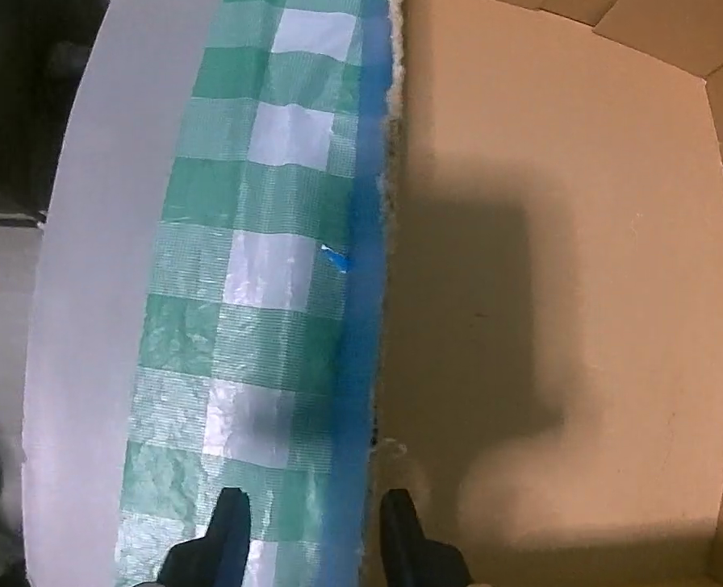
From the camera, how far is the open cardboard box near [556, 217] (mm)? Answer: 209 mm
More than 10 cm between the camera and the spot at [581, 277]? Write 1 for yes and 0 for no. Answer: 1
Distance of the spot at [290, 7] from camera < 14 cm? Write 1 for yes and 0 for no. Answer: 0
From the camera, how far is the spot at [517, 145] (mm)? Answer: 211 mm
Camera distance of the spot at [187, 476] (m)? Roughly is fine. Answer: 0.17 m
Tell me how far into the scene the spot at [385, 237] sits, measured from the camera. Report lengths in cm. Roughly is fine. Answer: 8 cm
